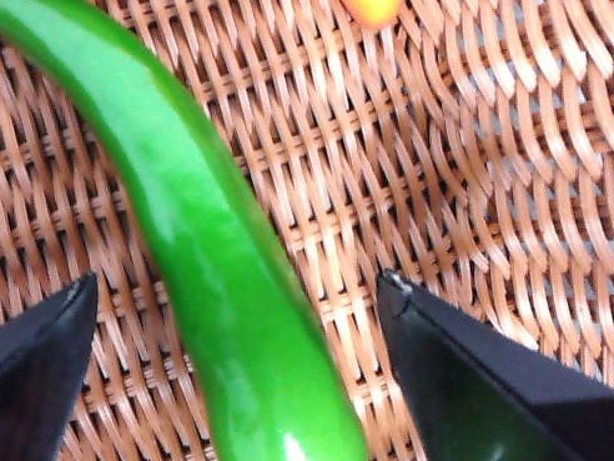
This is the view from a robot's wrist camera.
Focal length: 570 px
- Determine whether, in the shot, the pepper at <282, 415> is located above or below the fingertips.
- The pepper at <282, 415> appears below the fingertips in the shot.
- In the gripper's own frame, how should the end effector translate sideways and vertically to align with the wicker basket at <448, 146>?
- Move 2.2 inches to the right and 1.0 inches up.
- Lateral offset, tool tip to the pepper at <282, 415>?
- I'd say 0.3 inches to the right.
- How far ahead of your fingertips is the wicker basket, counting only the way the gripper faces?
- Roughly 1.2 inches.
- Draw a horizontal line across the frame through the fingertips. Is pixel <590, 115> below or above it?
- In the frame, pixel <590, 115> is above the fingertips.
